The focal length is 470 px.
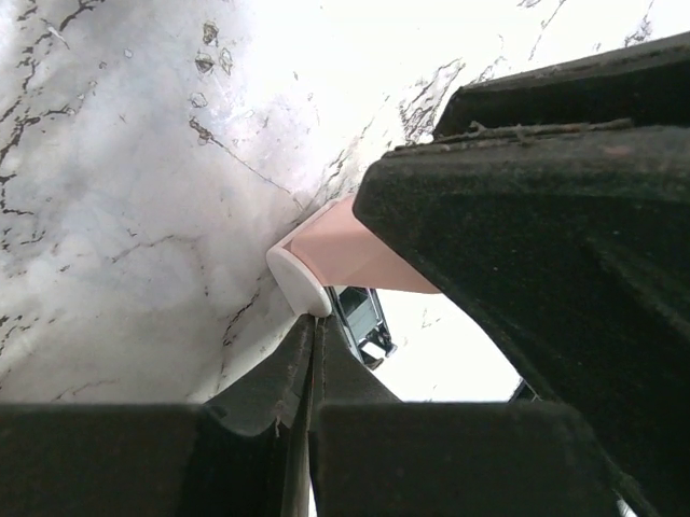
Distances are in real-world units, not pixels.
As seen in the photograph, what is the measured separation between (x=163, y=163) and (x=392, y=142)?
0.082 m

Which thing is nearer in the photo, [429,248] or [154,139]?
[429,248]

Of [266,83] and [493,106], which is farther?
[266,83]

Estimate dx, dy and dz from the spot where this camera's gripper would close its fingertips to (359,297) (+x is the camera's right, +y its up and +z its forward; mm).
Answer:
(14, 8, 1)

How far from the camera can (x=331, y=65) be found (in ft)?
0.462

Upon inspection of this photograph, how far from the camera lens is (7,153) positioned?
0.310ft

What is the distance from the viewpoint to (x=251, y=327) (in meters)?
0.148

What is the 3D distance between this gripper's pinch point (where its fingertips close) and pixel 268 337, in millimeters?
18

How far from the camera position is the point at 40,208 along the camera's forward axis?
0.101 metres

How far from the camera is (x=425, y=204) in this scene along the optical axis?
6.8cm

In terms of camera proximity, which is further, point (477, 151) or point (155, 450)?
point (477, 151)

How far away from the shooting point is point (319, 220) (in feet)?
0.458

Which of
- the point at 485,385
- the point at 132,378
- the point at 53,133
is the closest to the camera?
the point at 53,133

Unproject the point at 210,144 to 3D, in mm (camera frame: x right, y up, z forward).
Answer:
(-35, 30, 123)

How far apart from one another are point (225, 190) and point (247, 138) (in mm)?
15

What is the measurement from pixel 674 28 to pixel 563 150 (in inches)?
13.67

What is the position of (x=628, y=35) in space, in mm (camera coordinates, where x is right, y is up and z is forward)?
(161, 127, 267)

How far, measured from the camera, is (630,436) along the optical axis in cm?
6.5

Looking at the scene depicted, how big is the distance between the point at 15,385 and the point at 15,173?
1.93 inches

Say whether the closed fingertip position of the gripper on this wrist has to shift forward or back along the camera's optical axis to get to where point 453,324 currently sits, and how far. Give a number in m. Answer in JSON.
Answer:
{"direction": "forward", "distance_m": 0.079}

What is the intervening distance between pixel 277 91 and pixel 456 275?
84 mm

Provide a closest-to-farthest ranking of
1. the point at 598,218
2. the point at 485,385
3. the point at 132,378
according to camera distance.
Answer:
the point at 598,218, the point at 132,378, the point at 485,385

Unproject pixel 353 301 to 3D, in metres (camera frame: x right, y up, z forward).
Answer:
(0.003, -0.013, 0.147)

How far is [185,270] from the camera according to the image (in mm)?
128

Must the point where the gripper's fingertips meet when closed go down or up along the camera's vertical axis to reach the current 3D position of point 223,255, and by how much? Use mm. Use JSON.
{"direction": "up", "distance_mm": 21}

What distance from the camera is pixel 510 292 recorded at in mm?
68

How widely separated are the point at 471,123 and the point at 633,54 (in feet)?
0.085
